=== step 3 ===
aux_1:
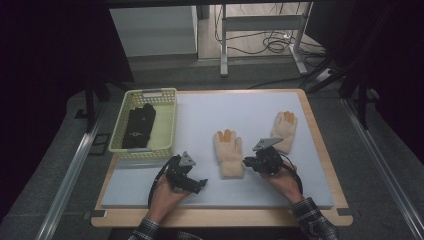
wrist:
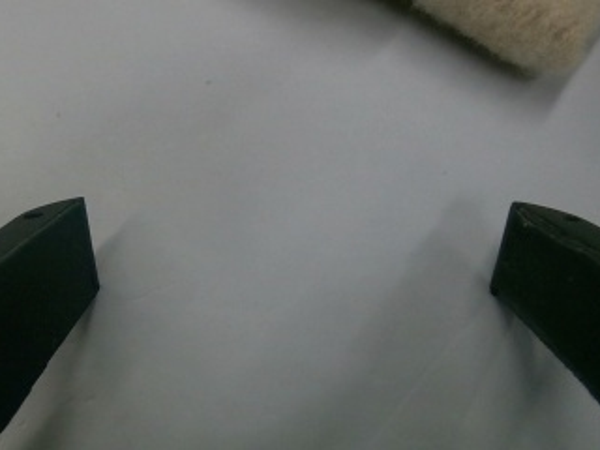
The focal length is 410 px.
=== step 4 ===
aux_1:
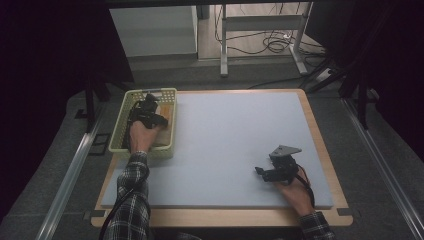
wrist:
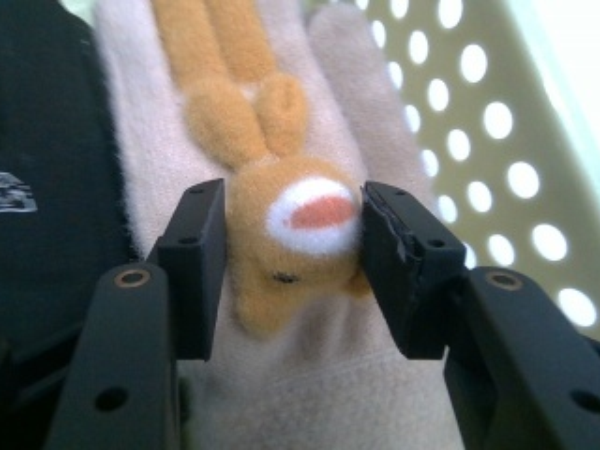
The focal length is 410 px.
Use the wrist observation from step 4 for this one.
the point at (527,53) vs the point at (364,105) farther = The point at (364,105)
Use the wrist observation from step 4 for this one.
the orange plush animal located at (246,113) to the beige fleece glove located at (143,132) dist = 32 millimeters
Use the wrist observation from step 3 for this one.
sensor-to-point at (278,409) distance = 86 millimeters
